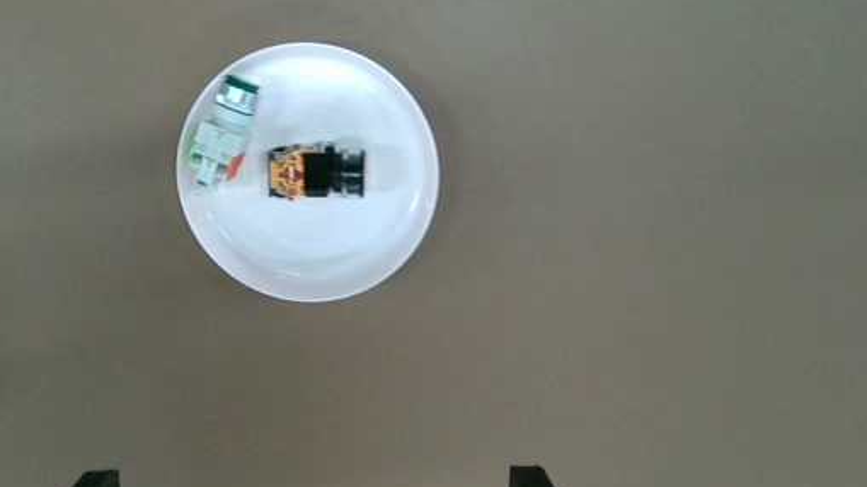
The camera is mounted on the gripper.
The depth of the white plate is 491 mm.
The width across the white plate works out to 184 mm.
